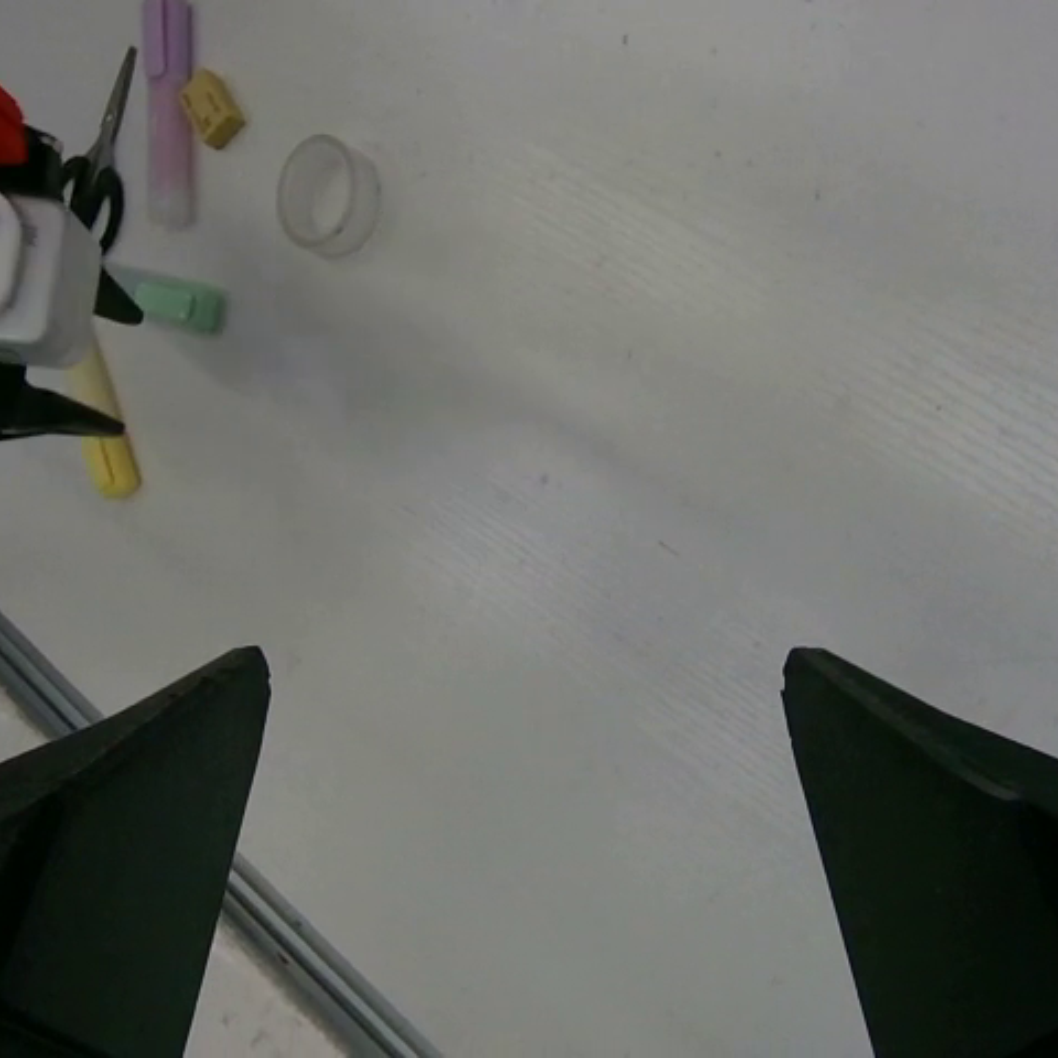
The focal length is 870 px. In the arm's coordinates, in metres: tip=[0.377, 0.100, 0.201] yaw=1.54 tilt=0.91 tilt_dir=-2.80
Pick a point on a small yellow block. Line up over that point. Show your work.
Small yellow block: at (210, 109)
Spot straight below the gripper: (758, 581)
Gap right in the picture ≈ -0.270 m
Gap up in the picture ≈ 0.237 m
Picture right, in the arm's axes = (cos(yaw), sin(yaw)) = (cos(1.54), sin(1.54)) = (0.031, 1.000)
Picture up, in the arm's axes = (-sin(yaw), cos(yaw)) = (-1.000, 0.031)
Move = gap right × picture right + gap up × picture up = -0.270 × (0.031, 1.000) + 0.237 × (-1.000, 0.031) = (-0.245, -0.263) m
Goal = tip + move = (0.377, 0.100) + (-0.245, -0.263) = (0.132, -0.163) m
Distance to move = √((-0.245)² + (-0.263)²) = 0.359 m
Already lined up (within 0.02 m)? 0.359 ≥ 0.02, so no
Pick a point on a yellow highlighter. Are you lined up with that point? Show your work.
Yellow highlighter: at (109, 457)
Spot straight below the gripper: (758, 581)
Gap right in the picture ≈ -0.353 m
Gap up in the picture ≈ 0.062 m
Picture right, in the arm's axes = (cos(yaw), sin(yaw)) = (cos(1.54), sin(1.54)) = (0.031, 1.000)
Picture up, in the arm's axes = (-sin(yaw), cos(yaw)) = (-1.000, 0.031)
Move = gap right × picture right + gap up × picture up = -0.353 × (0.031, 1.000) + 0.062 × (-1.000, 0.031) = (-0.073, -0.351) m
Goal = tip + move = (0.377, 0.100) + (-0.073, -0.351) = (0.304, -0.251) m
Distance to move = √((-0.073)² + (-0.351)²) = 0.359 m
Lined up (within 0.02 m)? 0.359 ≥ 0.02, so no
